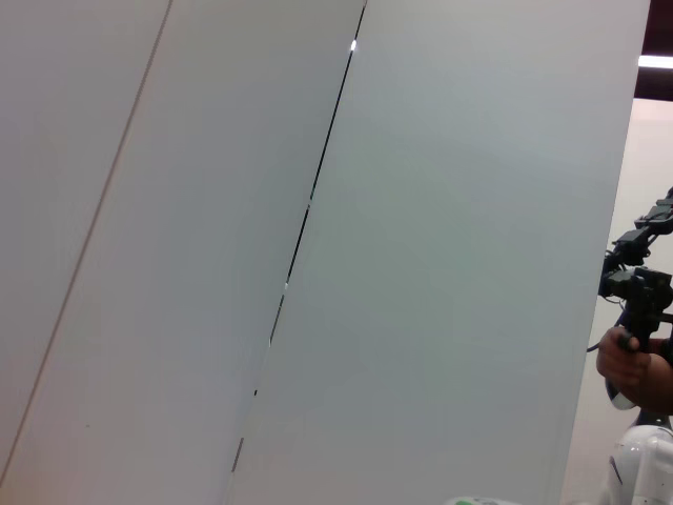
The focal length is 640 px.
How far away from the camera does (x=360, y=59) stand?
918mm

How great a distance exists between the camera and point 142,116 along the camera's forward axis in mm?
531

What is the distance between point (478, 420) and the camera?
788 millimetres

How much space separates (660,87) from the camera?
327.7 centimetres

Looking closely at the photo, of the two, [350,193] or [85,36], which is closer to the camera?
[85,36]

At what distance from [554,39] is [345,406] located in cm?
56.5

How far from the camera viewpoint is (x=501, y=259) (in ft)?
2.707

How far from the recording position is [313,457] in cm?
81.5

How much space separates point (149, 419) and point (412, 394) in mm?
333

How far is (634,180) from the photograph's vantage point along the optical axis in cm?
283.2

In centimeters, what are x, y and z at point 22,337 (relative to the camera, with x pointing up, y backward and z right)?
(-5.8, -45.7, -21.6)

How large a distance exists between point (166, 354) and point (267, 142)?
267 mm

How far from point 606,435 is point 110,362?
8.067ft

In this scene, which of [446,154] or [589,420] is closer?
[446,154]

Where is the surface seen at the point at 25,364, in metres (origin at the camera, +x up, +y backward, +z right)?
(-0.079, -0.465, -0.218)

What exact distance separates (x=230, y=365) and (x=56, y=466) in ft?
0.892

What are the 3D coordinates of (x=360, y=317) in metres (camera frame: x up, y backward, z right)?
(-0.082, -0.840, 0.041)

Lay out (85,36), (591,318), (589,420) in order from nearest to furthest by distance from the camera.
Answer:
1. (85,36)
2. (591,318)
3. (589,420)

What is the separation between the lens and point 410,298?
0.834m

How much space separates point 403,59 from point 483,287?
342 millimetres

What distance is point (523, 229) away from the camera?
2.718ft

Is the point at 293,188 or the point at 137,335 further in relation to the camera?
the point at 293,188

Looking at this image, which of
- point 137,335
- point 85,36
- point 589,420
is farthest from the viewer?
point 589,420
